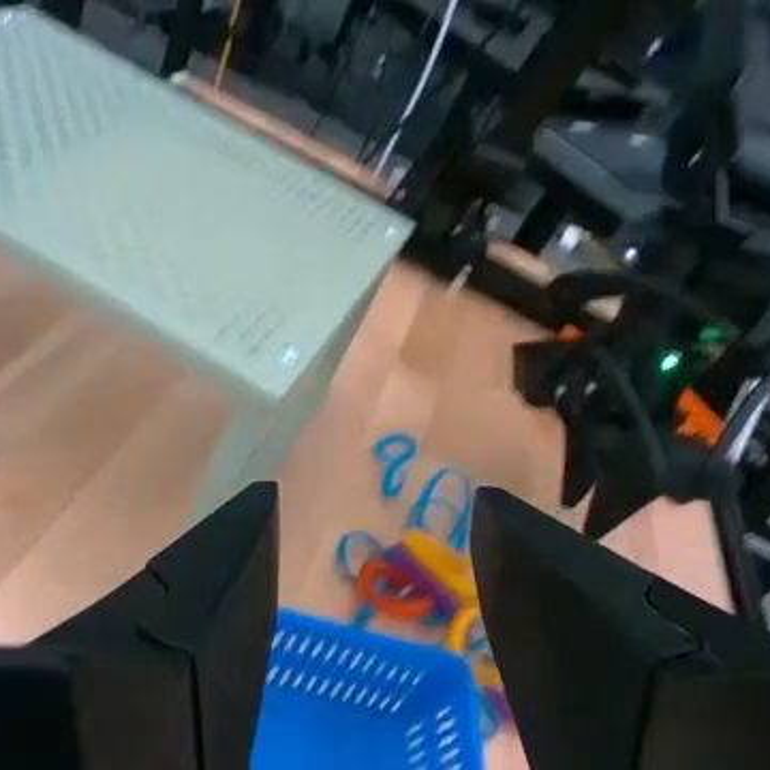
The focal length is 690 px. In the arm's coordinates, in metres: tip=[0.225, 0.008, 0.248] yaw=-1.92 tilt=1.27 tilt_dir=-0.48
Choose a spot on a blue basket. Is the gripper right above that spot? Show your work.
Blue basket: at (373, 696)
Spot straight below the gripper: below the image
Gap right in the image: about 0.126 m
Gap up in the image: about 0.113 m
Image right, in the arm's axes = (cos(yaw), sin(yaw)) = (cos(-1.92), sin(-1.92)) = (-0.342, -0.940)
Image up, in the arm's axes = (-sin(yaw), cos(yaw)) = (0.940, -0.342)
Move = gap right * image right + gap up * image up = 0.126 * (-0.342, -0.940) + 0.113 * (0.940, -0.342) = (0.063, -0.157) m
Goal = tip + move = (0.225, 0.008) + (0.063, -0.157) = (0.288, -0.149) m
Distance to move = sqrt(0.063^2 + (-0.157)^2) = 0.169 m
Lined up (within 0.02 m)? 0.169 >= 0.02, so no
